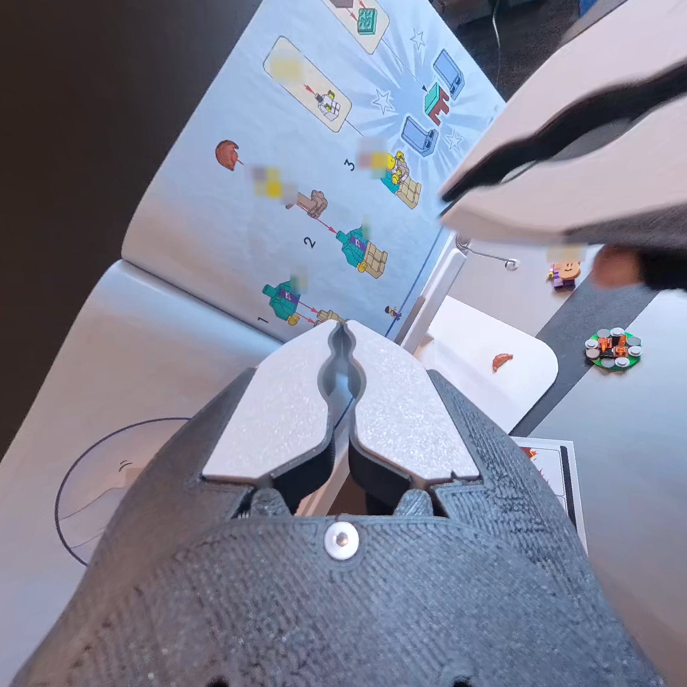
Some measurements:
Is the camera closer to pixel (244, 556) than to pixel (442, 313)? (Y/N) Y.
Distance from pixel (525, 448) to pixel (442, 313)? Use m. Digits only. 0.156
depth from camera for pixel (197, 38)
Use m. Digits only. 0.100
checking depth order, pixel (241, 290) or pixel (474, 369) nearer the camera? pixel (241, 290)
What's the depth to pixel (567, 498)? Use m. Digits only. 0.212
